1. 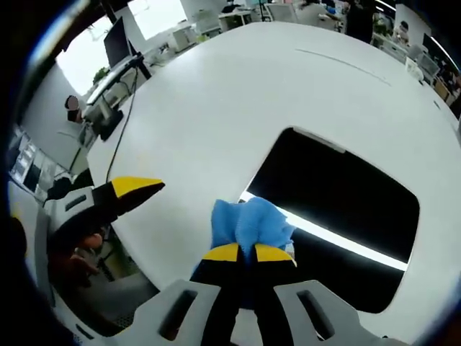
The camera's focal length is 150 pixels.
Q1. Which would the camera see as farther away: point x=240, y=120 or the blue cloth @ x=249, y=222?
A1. Point x=240, y=120

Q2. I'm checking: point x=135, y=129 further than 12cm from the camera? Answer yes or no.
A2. Yes

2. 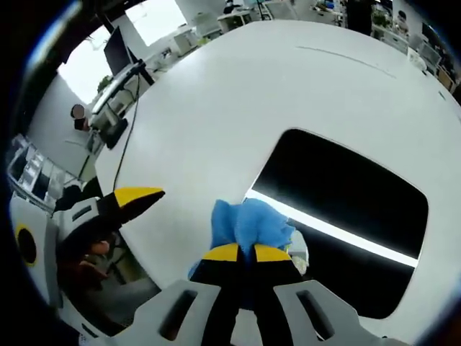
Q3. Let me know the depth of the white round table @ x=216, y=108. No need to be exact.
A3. ~23cm

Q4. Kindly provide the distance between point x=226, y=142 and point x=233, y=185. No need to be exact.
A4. ~6cm

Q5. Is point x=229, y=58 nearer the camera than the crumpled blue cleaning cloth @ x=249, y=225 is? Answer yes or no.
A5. No

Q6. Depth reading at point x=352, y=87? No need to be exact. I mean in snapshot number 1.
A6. ~20cm

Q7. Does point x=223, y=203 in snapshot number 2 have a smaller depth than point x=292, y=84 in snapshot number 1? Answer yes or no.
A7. Yes

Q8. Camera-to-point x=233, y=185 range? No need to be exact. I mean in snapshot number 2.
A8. ~16cm

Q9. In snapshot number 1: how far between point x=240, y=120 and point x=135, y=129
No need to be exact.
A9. ~23cm

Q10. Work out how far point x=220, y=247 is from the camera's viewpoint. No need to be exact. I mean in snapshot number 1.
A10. ~10cm

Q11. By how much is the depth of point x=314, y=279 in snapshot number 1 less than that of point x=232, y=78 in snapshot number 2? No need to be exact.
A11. 16cm

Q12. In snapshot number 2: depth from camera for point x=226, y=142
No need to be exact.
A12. ~19cm

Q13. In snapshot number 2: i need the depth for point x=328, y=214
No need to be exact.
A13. ~12cm

